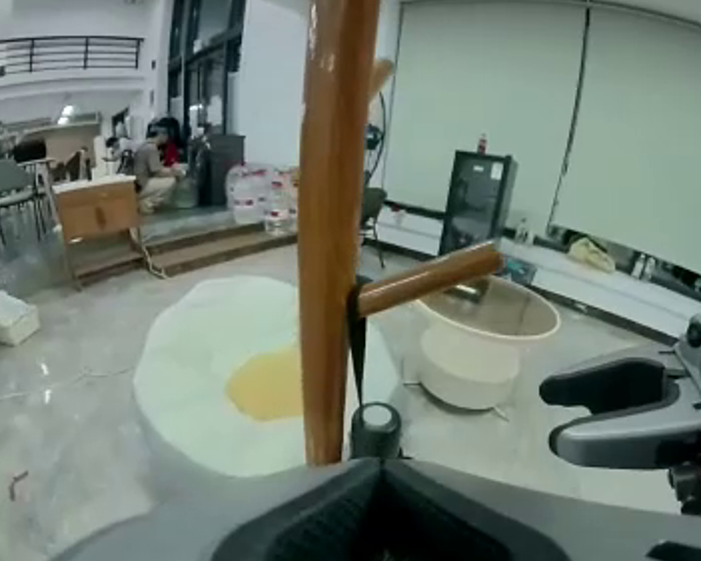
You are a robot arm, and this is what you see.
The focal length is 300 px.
The point at (558, 260) or the point at (400, 70): which one is nearer the camera? Answer in JSON.
Answer: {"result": "point at (558, 260)"}
Quick one: depth of the point at (322, 192)? In cm, please. Answer in JSON.
Answer: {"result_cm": 14}
How far apart are the point at (144, 498) and the point at (560, 260) in real space, point to point? In cm, please. Answer in JSON.
Answer: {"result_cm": 287}
Estimate the distance from the camera to the point at (144, 498). In cm, please. Answer in JSON.
Answer: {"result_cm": 70}
At what distance from the camera does the point at (540, 244) appear? In cm, please. Answer in JSON.
Answer: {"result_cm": 232}
